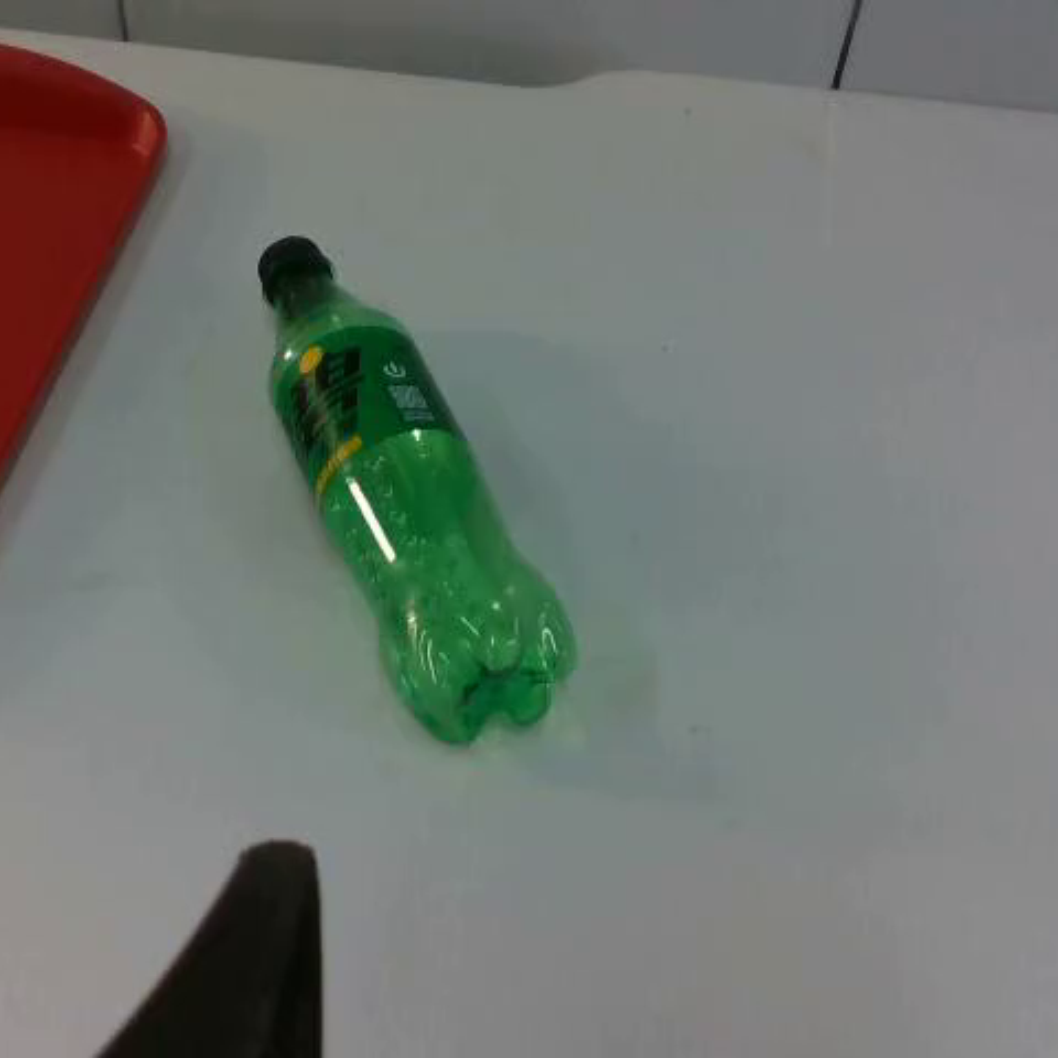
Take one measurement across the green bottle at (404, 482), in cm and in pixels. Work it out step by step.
Real size ≈ 5.8 cm
Opposite edges: (326, 527), (468, 446)
Apparent size = √((468 - 326)² + (527 - 446)²) = 163 px
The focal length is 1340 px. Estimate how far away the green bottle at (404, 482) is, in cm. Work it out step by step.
Depth = focal length × real size / apparent size = 1340 × 5.8 / 163 = 47.7 cm
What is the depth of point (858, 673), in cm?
47.4
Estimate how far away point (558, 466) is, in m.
0.541
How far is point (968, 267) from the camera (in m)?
0.621
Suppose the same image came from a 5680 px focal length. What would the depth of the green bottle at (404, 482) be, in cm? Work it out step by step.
Depth = focal length × real size / apparent size = 5680 × 5.8 / 163 = 202.1 cm
